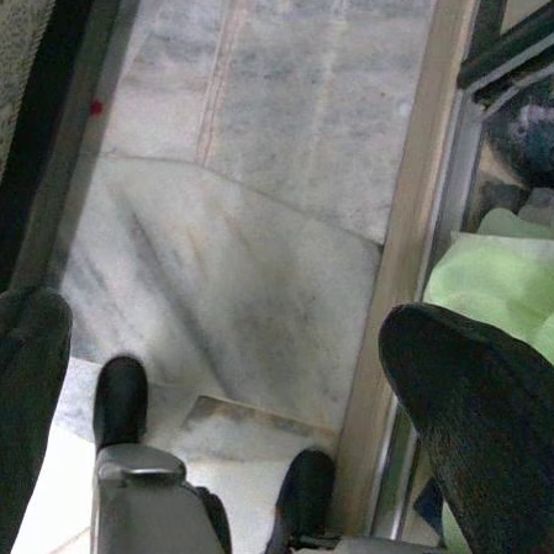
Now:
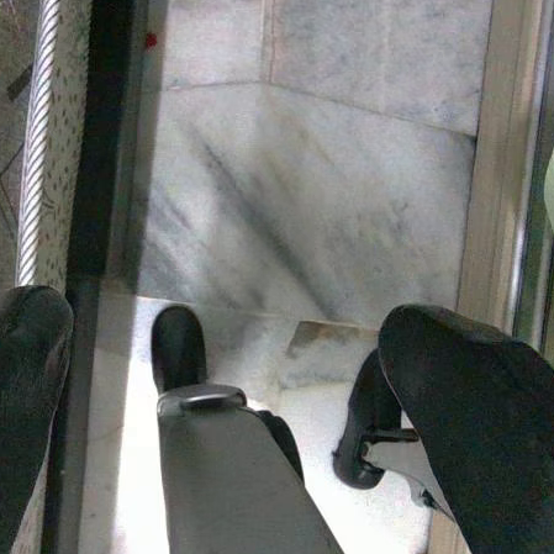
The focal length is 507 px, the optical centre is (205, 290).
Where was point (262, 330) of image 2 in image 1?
[160, 399]
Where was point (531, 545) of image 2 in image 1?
on the gripper
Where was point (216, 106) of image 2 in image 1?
[149, 179]
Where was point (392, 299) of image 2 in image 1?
[290, 386]
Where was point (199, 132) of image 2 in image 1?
[128, 200]
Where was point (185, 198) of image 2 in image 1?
[105, 259]
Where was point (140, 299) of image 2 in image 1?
hidden
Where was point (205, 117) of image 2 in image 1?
[136, 187]
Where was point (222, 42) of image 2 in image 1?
[164, 122]
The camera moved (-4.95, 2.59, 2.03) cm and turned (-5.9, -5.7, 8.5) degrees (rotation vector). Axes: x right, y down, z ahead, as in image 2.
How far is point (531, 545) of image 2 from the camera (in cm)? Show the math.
Match in image 1: it moves with the camera, so can't triangulate
Depth by eye ≈ 6.4 cm
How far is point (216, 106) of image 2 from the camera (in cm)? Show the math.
Match in image 1: (149, 179)
Lens distortion: small
Without the rotation = (149, 179) rotated by (5.9, 5.7, -8.5) degrees = (179, 130)
Disparity in x = 179 − 216 = -37 px
Pixels from centre = 179 − 205 = -26 px
Depth = (focal length × move right − pixels from centre × move ahead) ÷ disparity = (507 × (-4.95) − (-26) × 2.03) ÷ (-37) = (-2509.65 − (-52.78)) ÷ (-37) = -2456.87 ÷ (-37) = 66.4 cm
